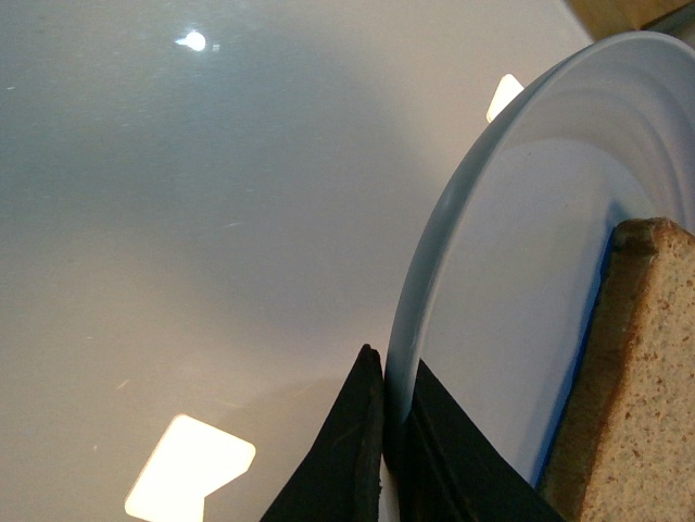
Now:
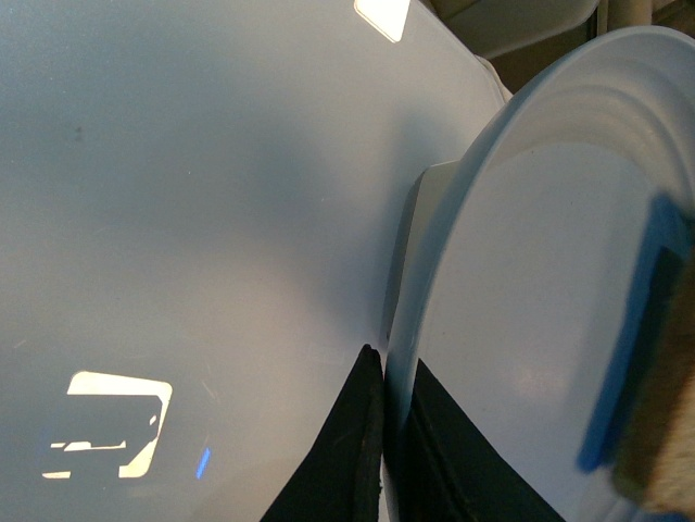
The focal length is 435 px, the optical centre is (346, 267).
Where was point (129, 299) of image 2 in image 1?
hidden
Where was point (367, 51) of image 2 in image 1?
hidden
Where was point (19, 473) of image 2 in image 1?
out of view
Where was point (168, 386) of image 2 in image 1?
out of view
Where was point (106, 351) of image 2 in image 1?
hidden
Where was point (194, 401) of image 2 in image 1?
out of view
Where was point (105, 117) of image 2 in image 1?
hidden
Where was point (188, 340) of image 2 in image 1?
hidden
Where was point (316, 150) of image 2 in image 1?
hidden
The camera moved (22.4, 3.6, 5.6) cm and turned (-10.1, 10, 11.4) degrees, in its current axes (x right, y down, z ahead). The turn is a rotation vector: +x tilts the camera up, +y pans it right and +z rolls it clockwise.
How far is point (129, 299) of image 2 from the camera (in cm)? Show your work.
Match in image 1: hidden, so can't triangulate
Depth ≈ 33.3 cm
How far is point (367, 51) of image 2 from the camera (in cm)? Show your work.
Match in image 1: hidden, so can't triangulate
Depth ≈ 50.2 cm
